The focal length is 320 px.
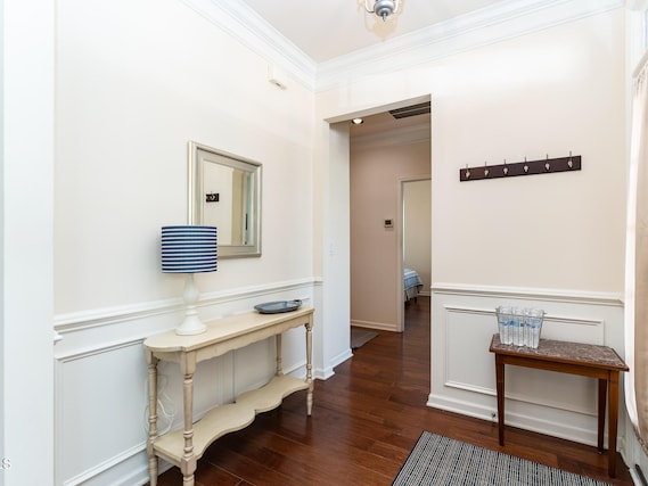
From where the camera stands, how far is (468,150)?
2399mm

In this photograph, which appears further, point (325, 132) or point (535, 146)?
point (325, 132)

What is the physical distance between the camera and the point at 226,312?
2284 millimetres

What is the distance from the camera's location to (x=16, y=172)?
3.89ft

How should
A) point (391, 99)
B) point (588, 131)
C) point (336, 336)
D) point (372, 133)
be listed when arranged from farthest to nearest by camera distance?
point (372, 133)
point (336, 336)
point (391, 99)
point (588, 131)

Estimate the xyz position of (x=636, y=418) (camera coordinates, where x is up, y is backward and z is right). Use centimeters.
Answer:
(-93, -164, 165)

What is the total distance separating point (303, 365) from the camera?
3.09m

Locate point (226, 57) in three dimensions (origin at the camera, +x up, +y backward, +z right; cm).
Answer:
(130, -230, -68)

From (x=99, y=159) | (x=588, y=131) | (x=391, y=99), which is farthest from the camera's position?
(x=391, y=99)

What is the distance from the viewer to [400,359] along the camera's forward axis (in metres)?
3.57

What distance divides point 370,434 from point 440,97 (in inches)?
99.8

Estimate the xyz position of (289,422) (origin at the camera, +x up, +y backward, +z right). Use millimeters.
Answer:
(-1296, -2348, -241)

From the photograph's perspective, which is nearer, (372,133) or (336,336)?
(336,336)

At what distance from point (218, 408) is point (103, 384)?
708 mm

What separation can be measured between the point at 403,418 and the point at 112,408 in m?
1.84

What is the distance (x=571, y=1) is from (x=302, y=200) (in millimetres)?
2397

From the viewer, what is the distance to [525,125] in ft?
7.20

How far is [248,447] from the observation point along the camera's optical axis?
2067 millimetres

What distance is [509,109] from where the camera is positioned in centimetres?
224

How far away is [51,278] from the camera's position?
1281mm

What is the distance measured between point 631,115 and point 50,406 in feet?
10.5

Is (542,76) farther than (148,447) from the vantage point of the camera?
Yes

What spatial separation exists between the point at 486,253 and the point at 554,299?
512mm
